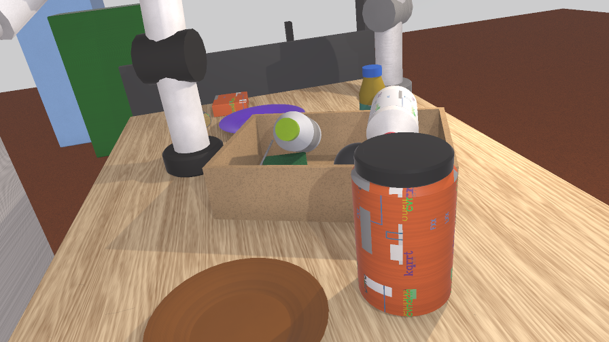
Input: What's the spatial distance between the jar @ column 404, row 221 and the bottle @ column 393, row 112?
Output: Roughly 22.5 cm.
Input: How far away from the viewer does the jar @ column 404, row 221 sit?
Output: The jar @ column 404, row 221 sits about 32.3 cm away.
Input: Please tell me whether the box @ column 230, row 103 or the bottle @ column 393, row 112 is farther from the camera.
Output: The box is the farther one.
